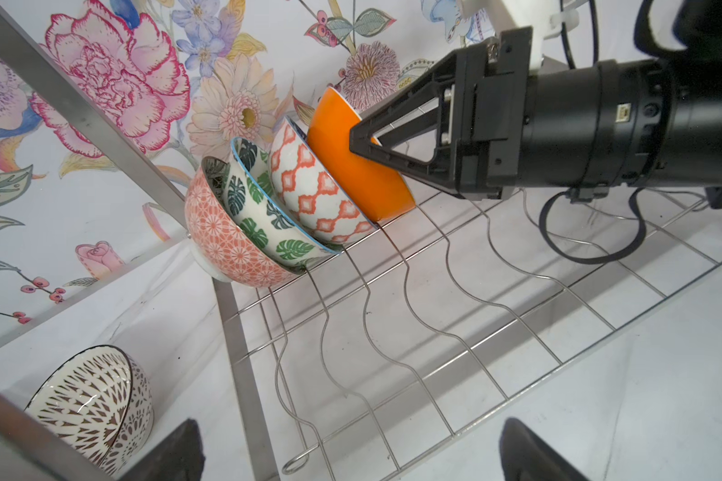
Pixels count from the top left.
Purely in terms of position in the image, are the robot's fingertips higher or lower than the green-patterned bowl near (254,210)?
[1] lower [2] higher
[1]
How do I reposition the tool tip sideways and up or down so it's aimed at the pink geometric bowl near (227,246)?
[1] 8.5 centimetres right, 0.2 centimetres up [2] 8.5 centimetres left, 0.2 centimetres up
[2]
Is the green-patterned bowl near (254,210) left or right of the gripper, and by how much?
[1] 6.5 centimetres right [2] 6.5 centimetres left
[2]
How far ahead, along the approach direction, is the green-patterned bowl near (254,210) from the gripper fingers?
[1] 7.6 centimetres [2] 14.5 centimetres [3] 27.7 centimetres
[2]
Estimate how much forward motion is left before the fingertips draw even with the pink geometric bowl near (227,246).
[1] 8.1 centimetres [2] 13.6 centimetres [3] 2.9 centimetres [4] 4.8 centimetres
[2]
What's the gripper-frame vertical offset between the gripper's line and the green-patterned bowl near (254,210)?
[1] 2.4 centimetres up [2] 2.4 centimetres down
[1]
